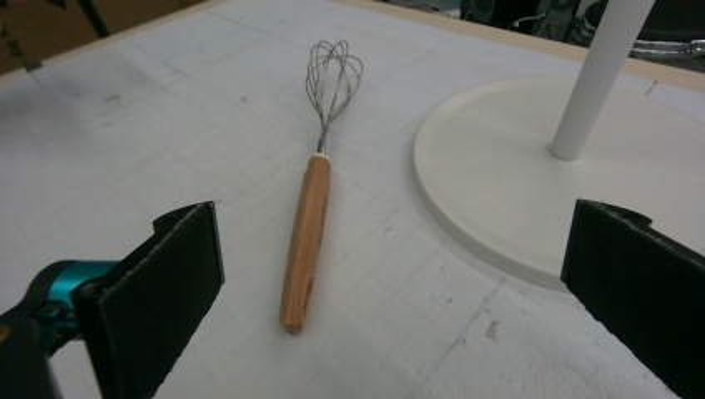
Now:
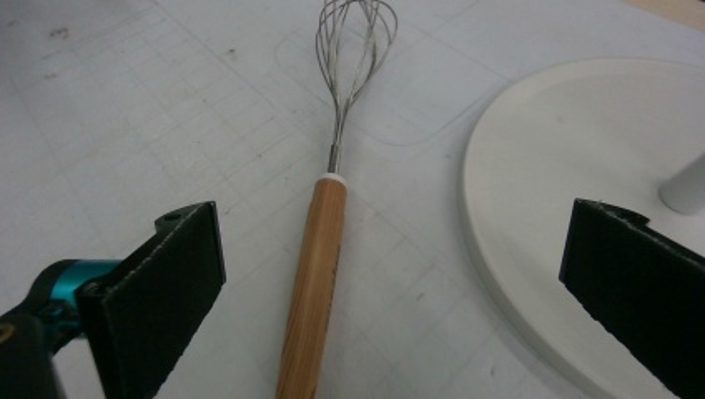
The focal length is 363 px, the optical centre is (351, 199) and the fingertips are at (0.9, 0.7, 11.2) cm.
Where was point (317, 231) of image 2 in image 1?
[310, 185]
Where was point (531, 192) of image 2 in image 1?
[462, 159]
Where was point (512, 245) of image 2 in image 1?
[451, 190]
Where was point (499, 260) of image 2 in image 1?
[442, 198]
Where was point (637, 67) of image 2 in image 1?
[533, 82]
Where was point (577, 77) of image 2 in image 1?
[492, 91]
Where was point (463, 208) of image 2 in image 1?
[415, 174]
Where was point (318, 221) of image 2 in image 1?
[310, 180]
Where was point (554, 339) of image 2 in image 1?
[483, 239]
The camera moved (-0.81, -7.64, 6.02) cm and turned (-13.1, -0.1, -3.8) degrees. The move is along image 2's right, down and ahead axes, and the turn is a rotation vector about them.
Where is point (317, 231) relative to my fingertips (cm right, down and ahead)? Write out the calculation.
Same point in image 1: (310, 185)
Lens distortion: small
Without the rotation = (310, 185) rotated by (13.1, 0.1, 3.8) degrees = (313, 97)
Shift in y = 97 - 231 = -134 px
Pixels from centre = 97 - 199 = -102 px
Depth = (focal length × move down - pixels from centre × move ahead) / shift = (363 × (-7.64) - (-102) × 6.02) / (-134) = (-2773.32 - (-614.04)) / (-134) = -2159.28 / (-134) = 16.1 cm
Right of the camera = (x - centre x) × depth / focal length = (317 - 351) × 16.1 / 363 = -1.5 cm
Down from the camera = (y - centre y) × depth / focal length = (231 - 199) × 16.1 / 363 = 1.4 cm
From the fingertips = (right, down, depth) - fingertips = (-1.5, 1.4, 16.1) - (0.9, 0.7, 11.2) = (-2.4, 0.7, 4.9) cm
Between the fingers? no
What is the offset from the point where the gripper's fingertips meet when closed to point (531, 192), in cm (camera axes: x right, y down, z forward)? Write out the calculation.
Same point in image 1: (462, 159)
Lens distortion: small
Without the rotation = (462, 159) rotated by (13.1, 0.1, 3.8) degrees = (474, 79)
Shift in y = 79 - 192 = -113 px
Pixels from centre = 79 - 199 = -120 px
Depth = (focal length × move down - pixels from centre × move ahead) / shift = (363 × (-7.64) - (-120) × 6.02) / (-113) = (-2773.32 - (-722.4)) / (-113) = -2050.92 / (-113) = 18.1 cm
Right of the camera = (x - centre x) × depth / focal length = (531 - 351) × 18.1 / 363 = 9.0 cm
Down from the camera = (y - centre y) × depth / focal length = (192 - 199) × 18.1 / 363 = -0.3 cm
From the fingertips = (right, down, depth) - fingertips = (9.0, -0.3, 18.1) - (0.9, 0.7, 11.2) = (8.1, -1.0, 6.9) cm
Between the fingers? no
